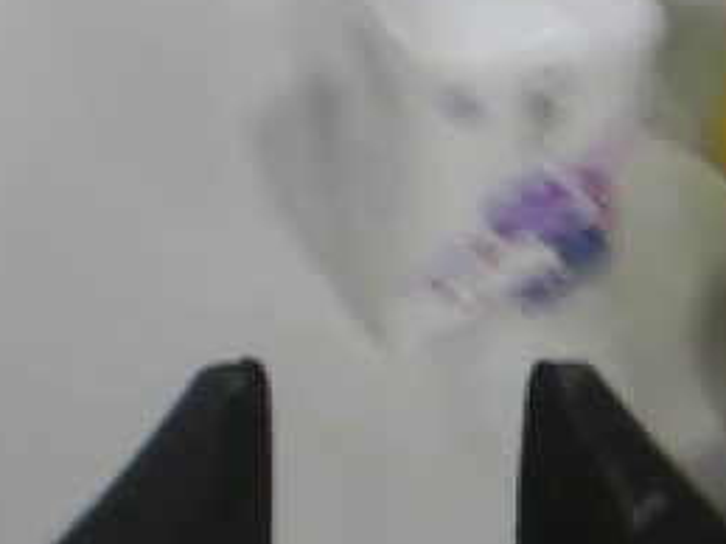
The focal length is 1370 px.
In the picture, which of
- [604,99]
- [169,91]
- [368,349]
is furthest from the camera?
[169,91]

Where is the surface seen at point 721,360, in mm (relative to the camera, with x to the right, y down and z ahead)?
(84, 20, 331)

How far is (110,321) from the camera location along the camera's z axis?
0.335 metres

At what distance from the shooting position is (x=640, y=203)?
0.366 meters

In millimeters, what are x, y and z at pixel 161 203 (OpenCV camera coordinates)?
(-53, -18, 363)

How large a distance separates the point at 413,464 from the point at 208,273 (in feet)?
0.244

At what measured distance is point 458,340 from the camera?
326mm

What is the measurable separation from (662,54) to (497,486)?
165 millimetres

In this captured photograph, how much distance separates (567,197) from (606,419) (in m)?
0.199

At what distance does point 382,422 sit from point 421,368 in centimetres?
1.8

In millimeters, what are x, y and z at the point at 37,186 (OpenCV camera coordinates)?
(-86, -23, 366)

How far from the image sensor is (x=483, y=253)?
0.306m

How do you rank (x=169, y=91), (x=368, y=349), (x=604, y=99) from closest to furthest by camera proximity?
(x=604, y=99) → (x=368, y=349) → (x=169, y=91)

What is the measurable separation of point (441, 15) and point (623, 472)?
18.1cm

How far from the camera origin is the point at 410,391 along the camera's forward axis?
1.058ft

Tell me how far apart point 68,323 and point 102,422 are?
0.031 meters

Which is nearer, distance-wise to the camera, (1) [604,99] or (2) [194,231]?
(1) [604,99]

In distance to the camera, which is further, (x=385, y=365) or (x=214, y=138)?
(x=214, y=138)

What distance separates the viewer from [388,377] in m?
0.325

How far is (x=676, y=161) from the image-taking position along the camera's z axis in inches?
14.87

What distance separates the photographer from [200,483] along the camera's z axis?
0.316 feet

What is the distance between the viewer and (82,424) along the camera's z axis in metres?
0.315
